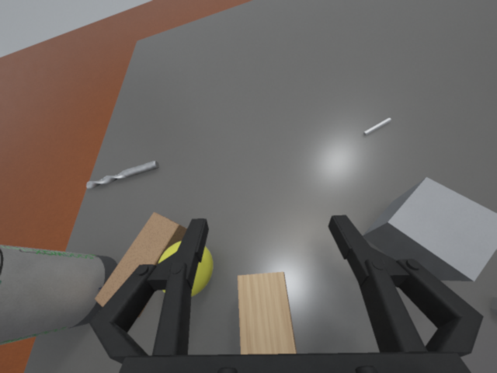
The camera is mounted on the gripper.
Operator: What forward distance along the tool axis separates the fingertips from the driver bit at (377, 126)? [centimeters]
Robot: 10.1 cm more.
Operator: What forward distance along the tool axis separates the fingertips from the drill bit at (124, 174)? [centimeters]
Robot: 10.4 cm more.
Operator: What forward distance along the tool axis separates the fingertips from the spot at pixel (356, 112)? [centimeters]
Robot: 12.8 cm more.
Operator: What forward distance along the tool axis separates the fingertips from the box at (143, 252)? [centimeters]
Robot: 1.2 cm more.
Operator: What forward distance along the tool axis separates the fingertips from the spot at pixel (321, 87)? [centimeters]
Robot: 17.6 cm more.
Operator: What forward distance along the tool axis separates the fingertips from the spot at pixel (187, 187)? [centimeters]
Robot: 8.1 cm more.
